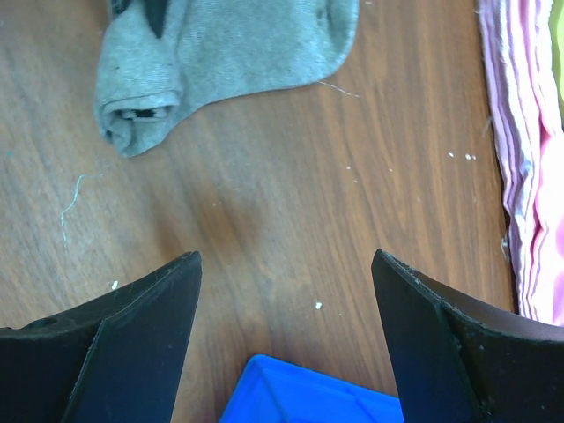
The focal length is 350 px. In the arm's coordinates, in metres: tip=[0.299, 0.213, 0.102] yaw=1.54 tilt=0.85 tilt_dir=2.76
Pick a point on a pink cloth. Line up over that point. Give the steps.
Pink cloth: pixel (515, 34)
Where the gripper would land: (238, 232)
Gap right in the image ≈ 0.208 m
Gap up in the image ≈ 0.146 m
Image right, in the arm's axes = (cos(yaw), sin(yaw)) = (cos(1.54), sin(1.54)) = (0.031, 1.000)
Image up, in the arm's axes = (-sin(yaw), cos(yaw)) = (-1.000, 0.031)
Move = gap right × image right + gap up × image up = 0.208 × (0.031, 1.000) + 0.146 × (-1.000, 0.031) = (-0.140, 0.213) m
Goal = tip + move = (0.299, 0.213) + (-0.140, 0.213) = (0.159, 0.426) m
Length of the move = √((-0.140)² + 0.213²) = 0.255 m
Lined up to begin with (within 0.02 m)? 0.255 ≥ 0.02, so no
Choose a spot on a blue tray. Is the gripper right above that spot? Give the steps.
Blue tray: pixel (277, 391)
Where the gripper would land: (238, 232)
Gap right in the image ≈ 0.013 m
Gap up in the image ≈ -0.093 m
Image right, in the arm's axes = (cos(yaw), sin(yaw)) = (cos(1.54), sin(1.54)) = (0.031, 1.000)
Image up, in the arm's axes = (-sin(yaw), cos(yaw)) = (-1.000, 0.031)
Move = gap right × image right + gap up × image up = 0.013 × (0.031, 1.000) + (-0.093) × (-1.000, 0.031) = (0.093, 0.010) m
Goal = tip + move = (0.299, 0.213) + (0.093, 0.010) = (0.392, 0.223) m
Length of the move = √(0.093² + 0.010²) = 0.094 m
Lined up (within 0.02 m)? 0.094 ≥ 0.02, so no
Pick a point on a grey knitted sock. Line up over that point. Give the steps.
Grey knitted sock: pixel (220, 50)
Where the gripper would land: (238, 232)
Gap right in the image ≈ -0.013 m
Gap up in the image ≈ 0.115 m
Image right, in the arm's axes = (cos(yaw), sin(yaw)) = (cos(1.54), sin(1.54)) = (0.031, 1.000)
Image up, in the arm's axes = (-sin(yaw), cos(yaw)) = (-1.000, 0.031)
Move = gap right × image right + gap up × image up = -0.013 × (0.031, 1.000) + 0.115 × (-1.000, 0.031) = (-0.115, -0.009) m
Goal = tip + move = (0.299, 0.213) + (-0.115, -0.009) = (0.184, 0.204) m
Length of the move = √((-0.115)² + (-0.009)²) = 0.115 m
Lined up to begin with (within 0.02 m)? 0.115 ≥ 0.02, so no
